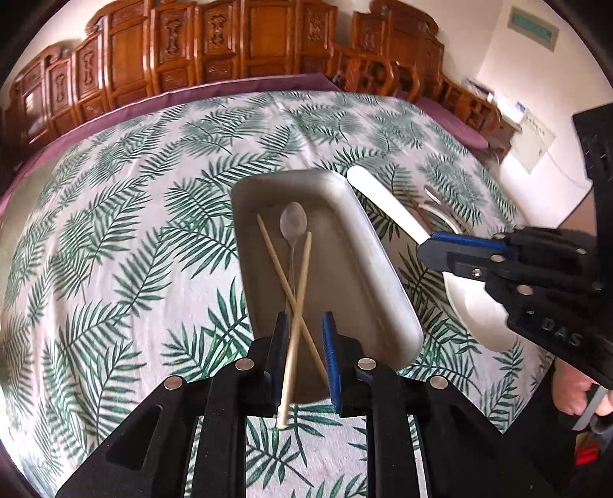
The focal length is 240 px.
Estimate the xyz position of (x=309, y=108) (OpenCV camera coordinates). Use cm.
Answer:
(0.7, -33.9, 44.8)

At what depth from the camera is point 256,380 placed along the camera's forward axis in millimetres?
74

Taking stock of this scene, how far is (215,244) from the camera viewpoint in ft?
0.785

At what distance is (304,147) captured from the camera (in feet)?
1.163

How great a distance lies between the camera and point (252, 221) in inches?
9.99

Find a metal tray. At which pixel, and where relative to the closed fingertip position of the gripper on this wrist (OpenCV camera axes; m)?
[383,268], offset (0.068, -0.028, 0.068)

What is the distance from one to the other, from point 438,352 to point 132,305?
320 millimetres

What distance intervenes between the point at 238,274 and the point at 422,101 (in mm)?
1393

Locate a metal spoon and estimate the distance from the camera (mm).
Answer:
(293, 222), 250 mm

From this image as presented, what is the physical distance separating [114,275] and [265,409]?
245 millimetres

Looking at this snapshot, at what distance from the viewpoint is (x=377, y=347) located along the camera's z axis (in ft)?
0.668

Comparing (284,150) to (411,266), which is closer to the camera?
(411,266)

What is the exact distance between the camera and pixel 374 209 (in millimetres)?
298

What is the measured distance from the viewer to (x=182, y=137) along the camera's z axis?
1.131ft

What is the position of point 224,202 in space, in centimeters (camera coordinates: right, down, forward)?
(-10.0, -7.2, 27.1)

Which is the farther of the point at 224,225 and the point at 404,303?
the point at 224,225

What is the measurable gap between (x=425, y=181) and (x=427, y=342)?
0.921 feet

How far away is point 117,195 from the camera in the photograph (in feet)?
0.847

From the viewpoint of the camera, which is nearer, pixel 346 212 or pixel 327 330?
pixel 327 330
